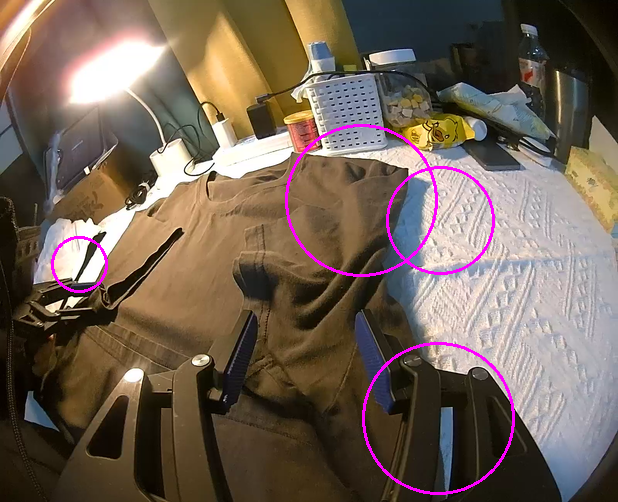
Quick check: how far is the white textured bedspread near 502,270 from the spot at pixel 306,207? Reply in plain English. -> The distance from the white textured bedspread near 502,270 to the spot at pixel 306,207 is 18.8 cm.
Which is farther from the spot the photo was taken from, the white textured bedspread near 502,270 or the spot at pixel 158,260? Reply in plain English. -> Between the white textured bedspread near 502,270 and the spot at pixel 158,260, the more distant from the lens is the spot at pixel 158,260.
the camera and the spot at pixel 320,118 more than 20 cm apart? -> Yes.
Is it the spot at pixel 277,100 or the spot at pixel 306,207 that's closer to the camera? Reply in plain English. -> Comparing the spot at pixel 277,100 and the spot at pixel 306,207, the smaller distance from the camera belongs to the spot at pixel 306,207.
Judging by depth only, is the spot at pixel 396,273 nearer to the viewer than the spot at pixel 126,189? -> Yes.
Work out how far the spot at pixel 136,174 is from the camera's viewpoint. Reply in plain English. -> Seen from the camera, the spot at pixel 136,174 lies at a depth of 51.8 cm.
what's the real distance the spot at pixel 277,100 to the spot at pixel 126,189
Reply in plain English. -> In the real scene, the spot at pixel 277,100 and the spot at pixel 126,189 are separated by 44.2 cm, point to point.
